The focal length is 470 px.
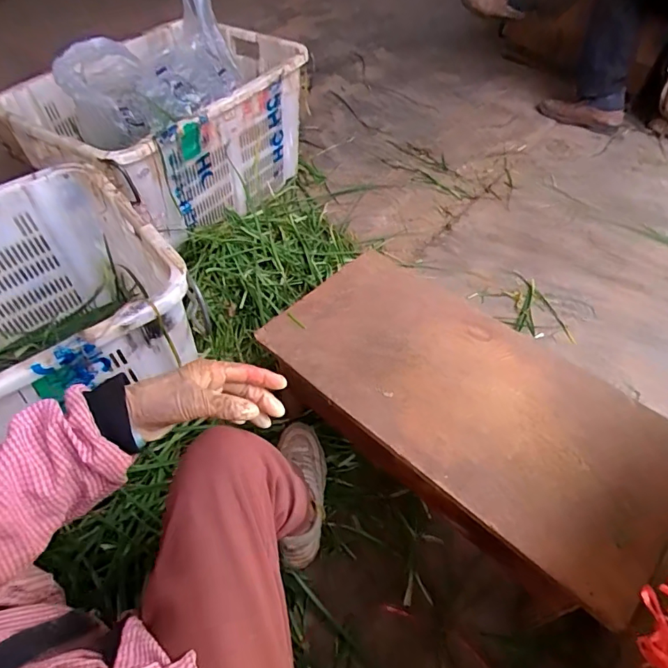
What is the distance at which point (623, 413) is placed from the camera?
669 mm

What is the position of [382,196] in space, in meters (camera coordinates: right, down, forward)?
(0.148, -0.421, 1.463)

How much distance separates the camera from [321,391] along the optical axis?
67.5cm

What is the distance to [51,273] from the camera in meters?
0.967

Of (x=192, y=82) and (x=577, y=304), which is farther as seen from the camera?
(x=577, y=304)

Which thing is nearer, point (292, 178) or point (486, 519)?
point (486, 519)

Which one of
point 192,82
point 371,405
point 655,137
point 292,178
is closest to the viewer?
point 371,405

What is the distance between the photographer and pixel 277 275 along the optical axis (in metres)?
1.137

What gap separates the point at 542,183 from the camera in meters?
1.545

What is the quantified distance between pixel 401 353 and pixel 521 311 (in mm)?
595

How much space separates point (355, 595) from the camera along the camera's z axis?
767 mm

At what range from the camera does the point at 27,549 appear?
0.355 meters

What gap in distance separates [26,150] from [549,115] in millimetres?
1711

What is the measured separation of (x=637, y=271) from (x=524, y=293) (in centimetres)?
33.8

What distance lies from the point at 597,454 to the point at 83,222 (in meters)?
0.967

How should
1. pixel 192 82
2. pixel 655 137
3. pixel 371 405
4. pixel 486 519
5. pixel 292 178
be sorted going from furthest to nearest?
pixel 655 137 → pixel 292 178 → pixel 192 82 → pixel 371 405 → pixel 486 519

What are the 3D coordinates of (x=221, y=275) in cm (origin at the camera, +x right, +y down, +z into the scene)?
(-25.9, -13.5, 108.6)

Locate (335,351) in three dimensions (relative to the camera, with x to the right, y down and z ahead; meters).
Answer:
(0.003, 0.028, 0.724)

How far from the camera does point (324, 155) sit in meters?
1.569

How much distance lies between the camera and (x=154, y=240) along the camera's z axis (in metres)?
0.746

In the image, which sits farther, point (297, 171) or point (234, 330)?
point (297, 171)

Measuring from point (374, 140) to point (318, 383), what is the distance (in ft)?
3.908

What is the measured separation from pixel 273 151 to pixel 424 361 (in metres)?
0.894
